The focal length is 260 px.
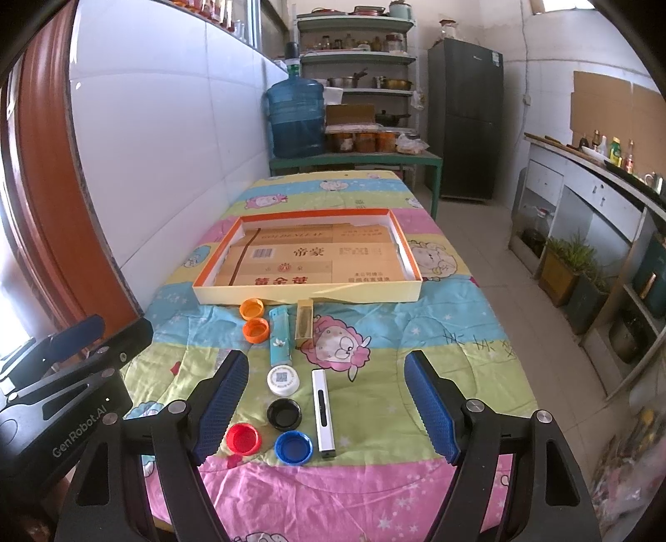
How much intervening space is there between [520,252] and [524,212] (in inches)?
9.82

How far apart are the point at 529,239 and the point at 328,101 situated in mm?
1437

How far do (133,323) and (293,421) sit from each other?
0.15 meters

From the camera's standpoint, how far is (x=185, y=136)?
419mm

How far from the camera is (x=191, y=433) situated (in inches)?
2.45

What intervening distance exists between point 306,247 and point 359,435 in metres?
0.30

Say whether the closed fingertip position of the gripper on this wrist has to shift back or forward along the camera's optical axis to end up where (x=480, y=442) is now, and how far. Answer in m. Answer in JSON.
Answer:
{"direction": "back", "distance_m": 0.075}

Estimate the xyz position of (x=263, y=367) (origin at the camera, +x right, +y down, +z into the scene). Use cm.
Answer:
(-6.7, 8.6, 25.2)

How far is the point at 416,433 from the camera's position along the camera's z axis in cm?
18.7

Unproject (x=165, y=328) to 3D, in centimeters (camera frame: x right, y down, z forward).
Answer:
(-22.3, 5.9, 29.8)

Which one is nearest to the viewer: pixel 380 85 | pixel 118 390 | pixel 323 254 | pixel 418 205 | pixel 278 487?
pixel 118 390

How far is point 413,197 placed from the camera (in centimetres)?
61.9

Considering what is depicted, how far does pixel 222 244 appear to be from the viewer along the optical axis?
408mm

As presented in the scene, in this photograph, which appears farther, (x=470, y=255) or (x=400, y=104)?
(x=400, y=104)

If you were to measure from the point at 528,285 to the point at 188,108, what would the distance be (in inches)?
63.55

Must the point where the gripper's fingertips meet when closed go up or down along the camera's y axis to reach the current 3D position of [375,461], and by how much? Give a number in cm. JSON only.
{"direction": "down", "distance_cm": 10.7}

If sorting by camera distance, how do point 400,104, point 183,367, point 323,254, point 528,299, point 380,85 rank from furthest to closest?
point 400,104, point 380,85, point 528,299, point 323,254, point 183,367

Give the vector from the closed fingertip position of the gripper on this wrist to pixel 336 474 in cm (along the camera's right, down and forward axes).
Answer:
(0.6, 11.4, 3.6)

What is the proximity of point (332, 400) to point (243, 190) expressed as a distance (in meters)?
0.76

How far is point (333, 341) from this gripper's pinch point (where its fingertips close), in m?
0.15

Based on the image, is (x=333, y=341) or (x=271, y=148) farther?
(x=271, y=148)

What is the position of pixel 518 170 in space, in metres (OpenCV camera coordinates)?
(1.634, -0.988, 1.592)

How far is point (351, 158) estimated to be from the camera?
1.06m

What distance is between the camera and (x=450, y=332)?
27.4 centimetres

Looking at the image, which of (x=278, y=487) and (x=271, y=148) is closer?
(x=278, y=487)

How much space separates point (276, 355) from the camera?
0.25 meters

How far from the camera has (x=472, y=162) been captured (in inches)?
69.57
